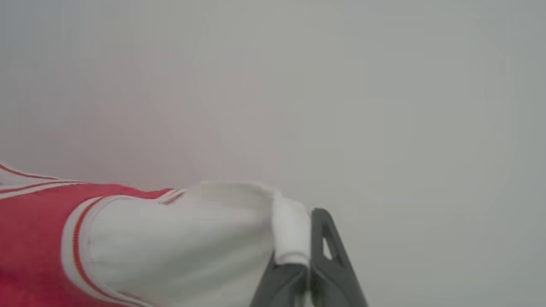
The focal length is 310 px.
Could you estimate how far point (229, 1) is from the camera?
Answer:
277 mm from the camera.
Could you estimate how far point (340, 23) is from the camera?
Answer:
264 mm from the camera.
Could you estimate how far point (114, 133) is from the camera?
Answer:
318 mm from the camera.
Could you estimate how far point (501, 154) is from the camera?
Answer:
253 mm from the camera.
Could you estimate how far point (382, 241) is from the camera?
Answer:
281 mm from the camera.
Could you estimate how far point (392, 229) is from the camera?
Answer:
278 mm from the camera.
